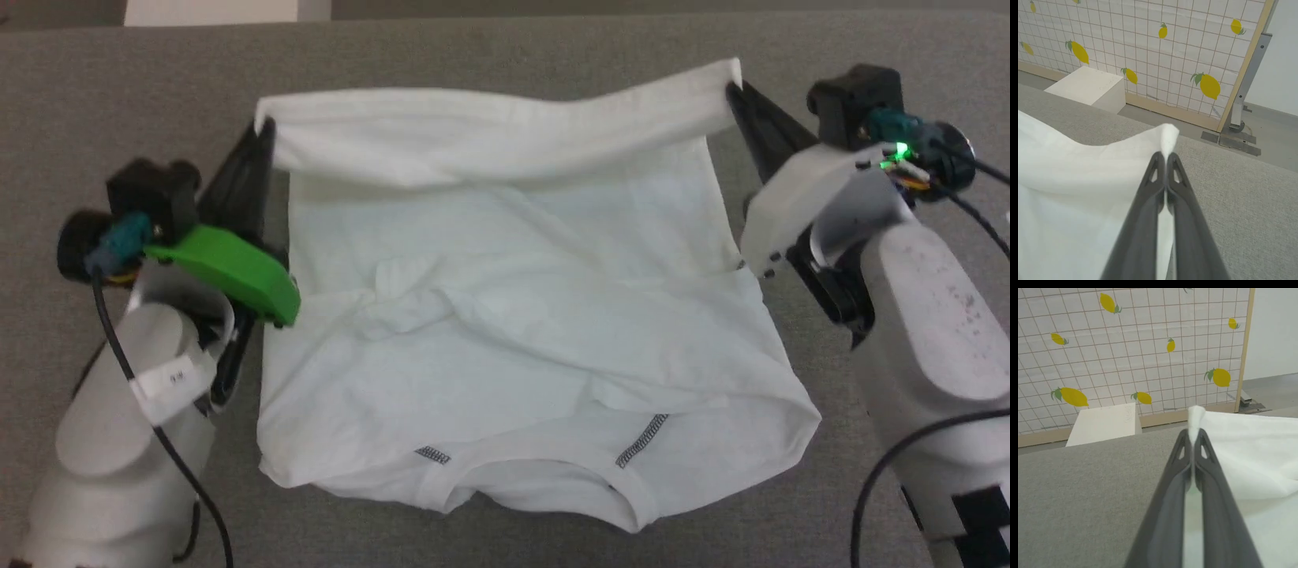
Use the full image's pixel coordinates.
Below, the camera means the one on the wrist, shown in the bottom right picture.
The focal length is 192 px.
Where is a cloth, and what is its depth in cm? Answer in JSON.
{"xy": [1288, 451], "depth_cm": 19.2}
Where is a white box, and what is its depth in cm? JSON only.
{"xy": [1103, 422], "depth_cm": 70.9}
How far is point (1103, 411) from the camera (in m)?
0.77
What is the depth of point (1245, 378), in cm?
105.2
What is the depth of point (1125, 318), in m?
0.61
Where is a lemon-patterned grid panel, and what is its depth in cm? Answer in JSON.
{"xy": [1093, 346], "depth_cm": 64.3}
